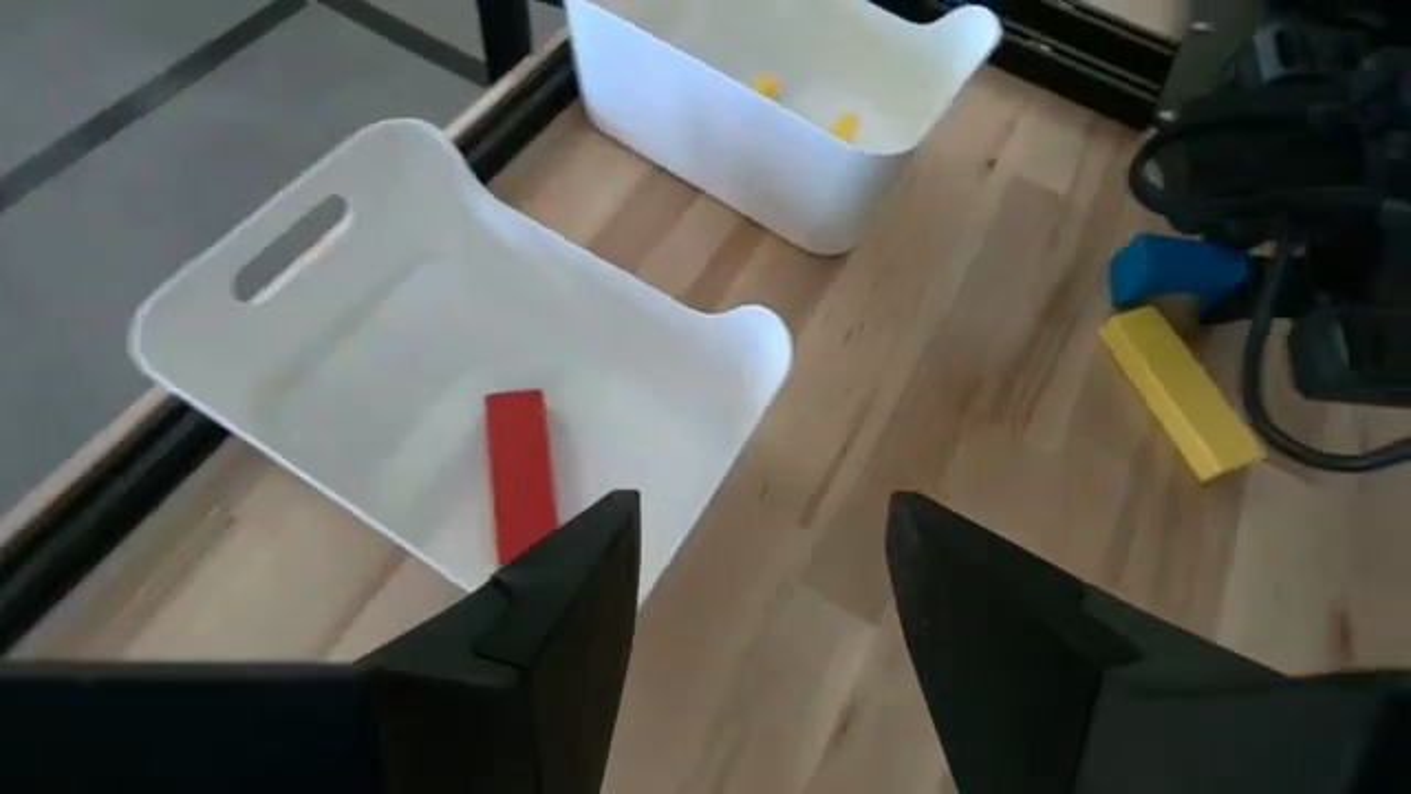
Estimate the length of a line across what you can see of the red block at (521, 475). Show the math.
True size: about 2.5 cm
Opposite edges: (490, 479), (551, 473)
Size in the image = sqrt((551 - 490)^2 + (479 - 473)^2) = 61 px
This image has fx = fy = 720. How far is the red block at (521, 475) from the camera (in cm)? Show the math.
Depth = focal length * true size / size in the image = 720 * 2.5 / 61 = 29.5 cm
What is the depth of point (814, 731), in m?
0.271
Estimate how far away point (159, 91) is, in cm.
154.5
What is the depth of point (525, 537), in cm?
27.8
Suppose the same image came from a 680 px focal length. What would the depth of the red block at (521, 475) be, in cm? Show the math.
Depth = focal length * true size / size in the image = 680 * 2.5 / 61 = 27.9 cm
